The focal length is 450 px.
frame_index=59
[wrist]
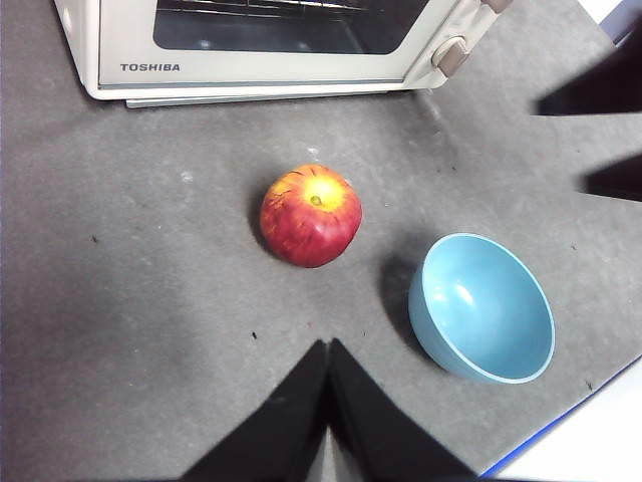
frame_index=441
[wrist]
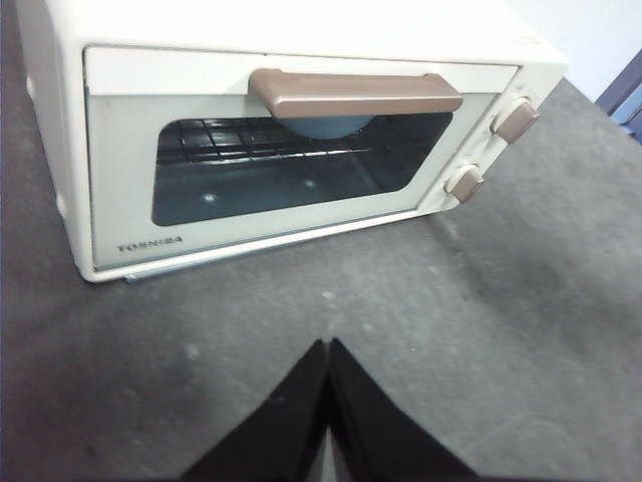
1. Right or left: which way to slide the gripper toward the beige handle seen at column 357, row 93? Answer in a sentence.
I'd say right.
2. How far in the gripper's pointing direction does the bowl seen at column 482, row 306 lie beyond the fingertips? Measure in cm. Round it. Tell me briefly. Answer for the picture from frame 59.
25 cm in the pointing direction.
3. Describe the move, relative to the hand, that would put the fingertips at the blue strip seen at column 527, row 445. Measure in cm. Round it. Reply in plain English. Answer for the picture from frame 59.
Looks like 16 cm to the right, 21 cm down and 19 cm forward.
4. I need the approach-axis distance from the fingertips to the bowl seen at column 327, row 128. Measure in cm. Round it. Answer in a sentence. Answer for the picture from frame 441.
That'd be 20 cm.
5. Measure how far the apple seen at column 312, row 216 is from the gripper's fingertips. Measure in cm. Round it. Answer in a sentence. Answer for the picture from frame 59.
The fingertips are 20 cm from the apple seen at column 312, row 216.
